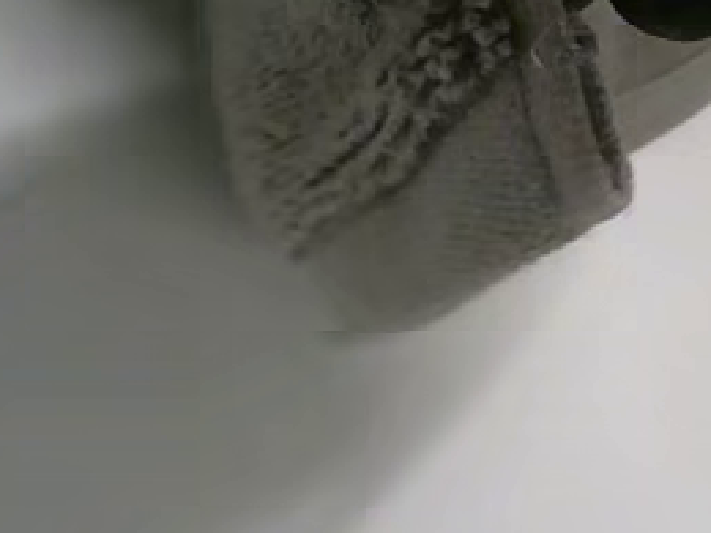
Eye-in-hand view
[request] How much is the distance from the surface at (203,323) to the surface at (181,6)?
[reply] Roughly 7.9 cm in a straight line.
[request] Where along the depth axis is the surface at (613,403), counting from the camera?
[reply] The surface at (613,403) sits about 29.2 cm away.
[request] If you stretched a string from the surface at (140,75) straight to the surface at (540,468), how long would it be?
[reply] approx 13.1 cm
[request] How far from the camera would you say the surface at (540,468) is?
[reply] Around 26.6 cm.
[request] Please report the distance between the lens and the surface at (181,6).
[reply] It's roughly 25.8 cm from the lens.
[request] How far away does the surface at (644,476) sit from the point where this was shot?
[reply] Close to 28.6 cm.
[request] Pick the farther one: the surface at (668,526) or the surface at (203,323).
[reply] The surface at (668,526), it's more distant.
